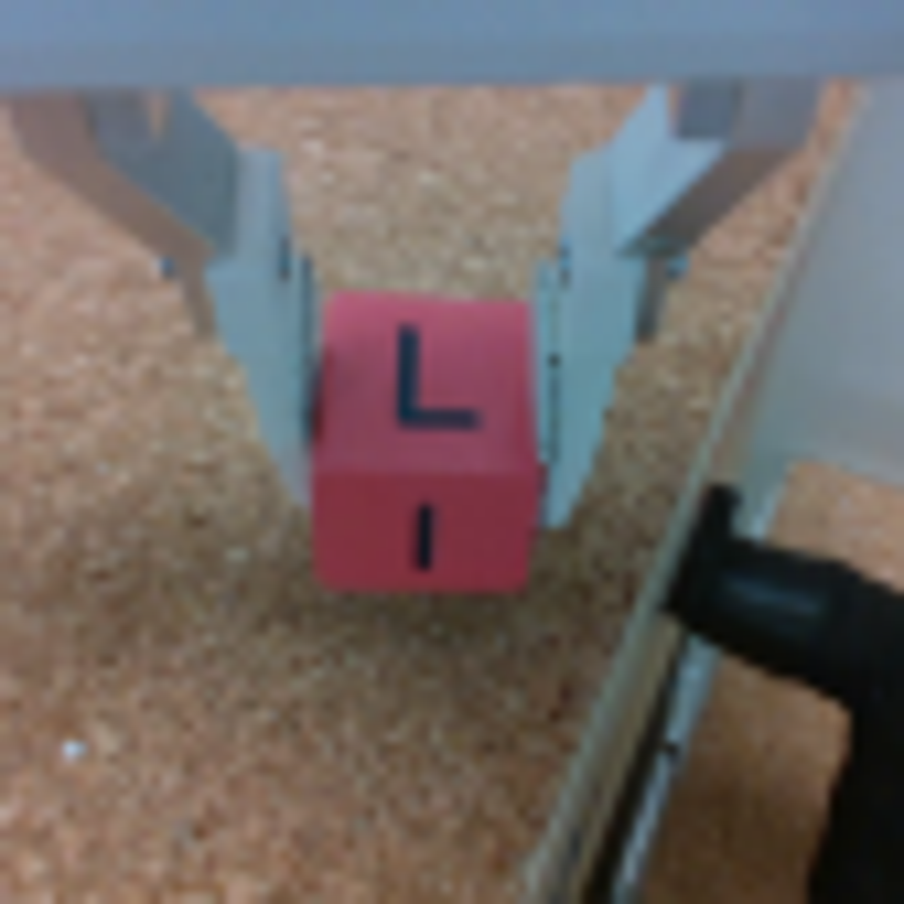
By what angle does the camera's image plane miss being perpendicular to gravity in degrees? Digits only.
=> 37
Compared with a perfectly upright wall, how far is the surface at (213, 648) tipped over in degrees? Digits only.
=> 90
